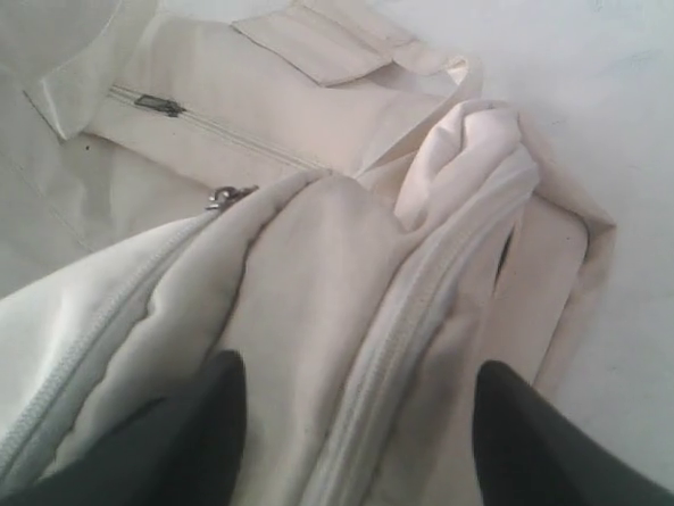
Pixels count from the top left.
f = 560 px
To point directly at the zipper slider near (167, 107), which way does the arm need to shift in the wrist camera view, upward or downward?
up
By how much should the gripper move forward to bring its tips level with the zipper slider near (167, 107), in centimeters? No need to be exact. Number only.
26
Left/right offset of the zipper slider near (167, 107) with respect to the end effector, in centimeters? No need to be exact. Number only. Positive means right.
-12
